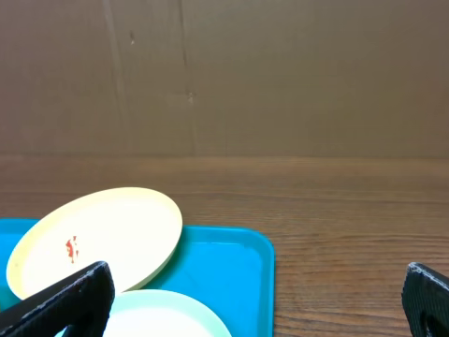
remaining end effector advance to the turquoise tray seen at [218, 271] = 18.9 centimeters
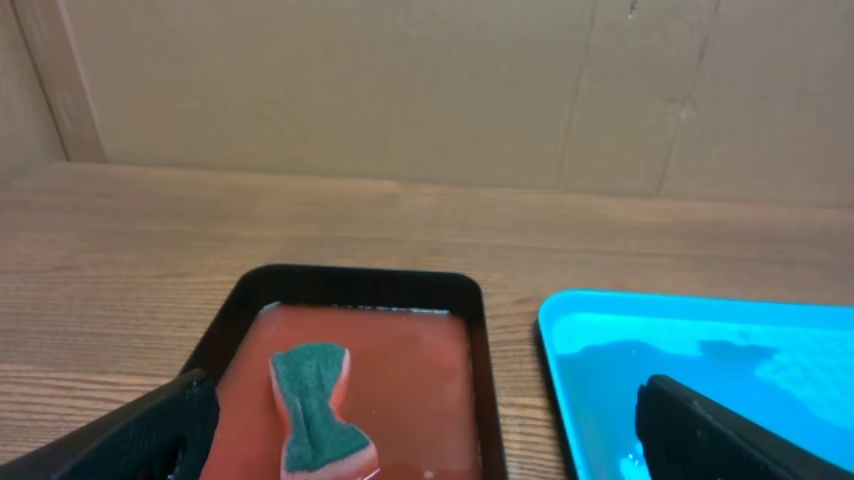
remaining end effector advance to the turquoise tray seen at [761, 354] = 19.8 centimeters
